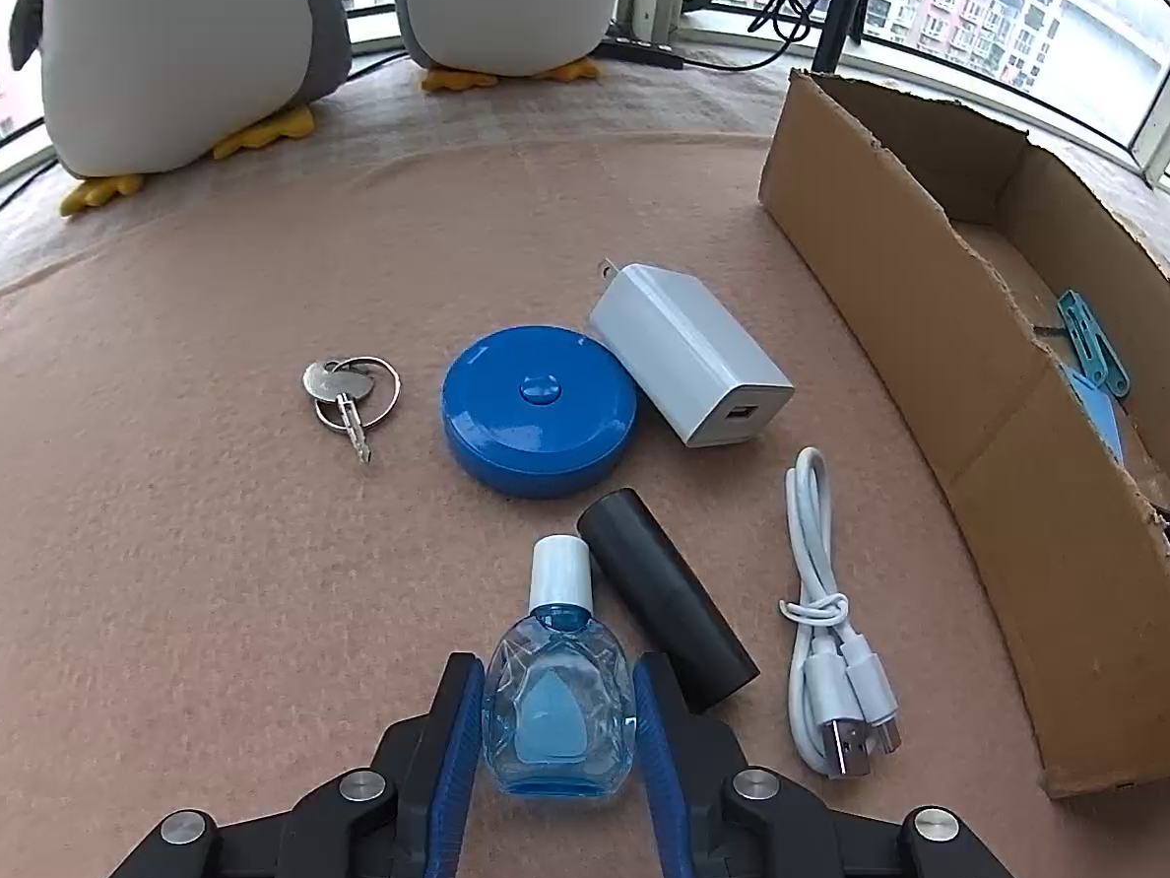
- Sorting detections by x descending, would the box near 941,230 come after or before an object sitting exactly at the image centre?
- Before.
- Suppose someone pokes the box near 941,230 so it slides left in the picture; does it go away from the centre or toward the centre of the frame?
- Toward the centre.
